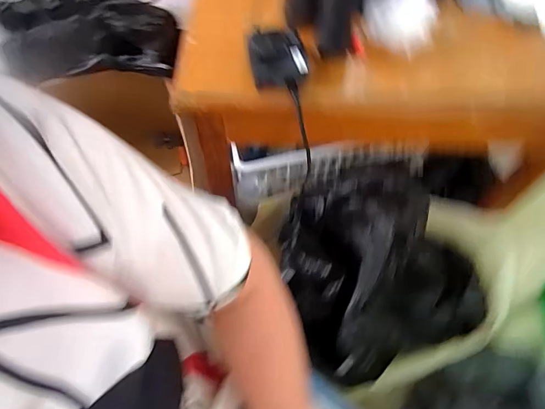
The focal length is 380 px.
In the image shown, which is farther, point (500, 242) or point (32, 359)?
point (500, 242)

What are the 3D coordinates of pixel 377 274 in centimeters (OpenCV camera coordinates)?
(16.0, 10.7, 58.7)

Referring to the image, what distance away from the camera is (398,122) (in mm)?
540

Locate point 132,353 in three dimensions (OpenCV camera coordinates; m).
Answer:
(-0.077, 0.082, 0.213)

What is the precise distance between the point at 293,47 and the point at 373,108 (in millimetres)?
130

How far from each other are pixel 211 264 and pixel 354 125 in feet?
1.130

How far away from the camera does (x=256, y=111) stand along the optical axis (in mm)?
510

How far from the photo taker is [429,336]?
0.722m

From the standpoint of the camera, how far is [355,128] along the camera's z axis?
563mm

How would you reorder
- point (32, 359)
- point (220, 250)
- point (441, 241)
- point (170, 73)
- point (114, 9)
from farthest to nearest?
point (114, 9)
point (170, 73)
point (441, 241)
point (220, 250)
point (32, 359)

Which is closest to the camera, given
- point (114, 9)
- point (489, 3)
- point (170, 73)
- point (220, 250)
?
point (220, 250)

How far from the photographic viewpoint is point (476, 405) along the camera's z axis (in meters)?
0.771

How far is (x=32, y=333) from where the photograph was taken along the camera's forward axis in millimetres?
185

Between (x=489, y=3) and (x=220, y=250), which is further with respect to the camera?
(x=489, y=3)

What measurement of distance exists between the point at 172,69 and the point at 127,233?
0.748 metres

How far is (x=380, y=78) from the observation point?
1.714 feet

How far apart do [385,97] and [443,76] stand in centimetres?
8.5

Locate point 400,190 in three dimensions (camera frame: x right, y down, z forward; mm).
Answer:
(232, -25, 698)

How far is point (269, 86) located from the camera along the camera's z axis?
49.7cm

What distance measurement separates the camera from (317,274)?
2.196 feet

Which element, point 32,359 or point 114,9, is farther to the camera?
point 114,9

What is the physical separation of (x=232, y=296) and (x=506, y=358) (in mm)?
778
